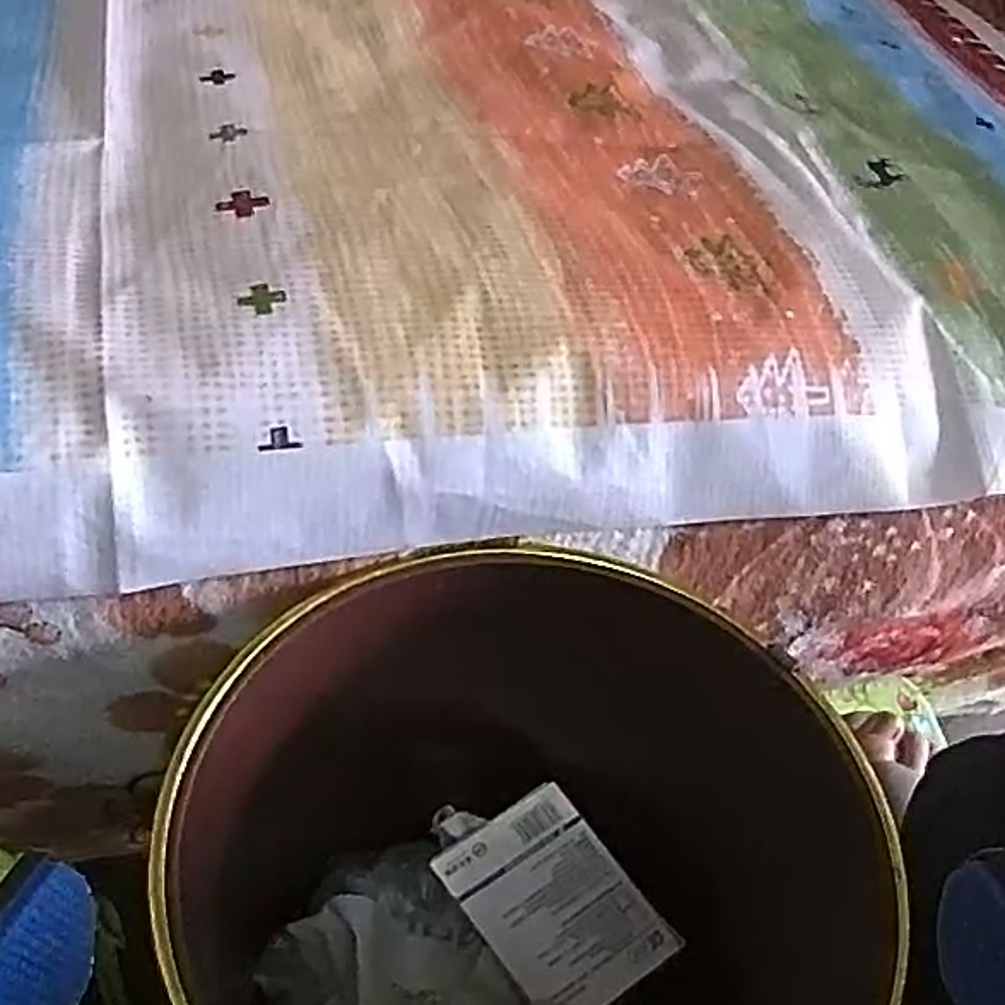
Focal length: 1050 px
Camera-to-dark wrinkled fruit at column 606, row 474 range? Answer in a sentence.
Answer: I don't see a dark wrinkled fruit.
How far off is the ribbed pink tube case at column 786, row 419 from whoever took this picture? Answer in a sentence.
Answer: This image doesn't seem to have a ribbed pink tube case in it.
